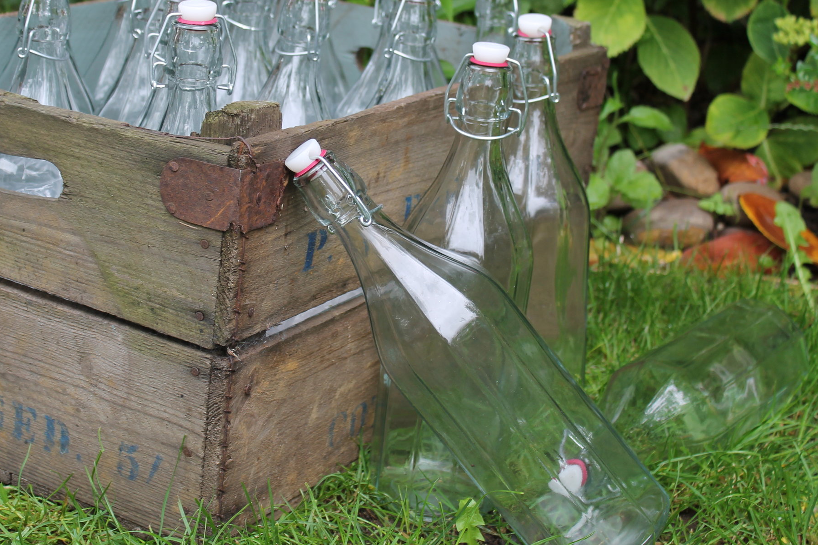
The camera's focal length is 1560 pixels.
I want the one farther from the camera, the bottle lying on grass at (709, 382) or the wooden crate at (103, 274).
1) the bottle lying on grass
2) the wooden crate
1
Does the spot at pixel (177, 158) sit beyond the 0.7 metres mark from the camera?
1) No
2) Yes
2
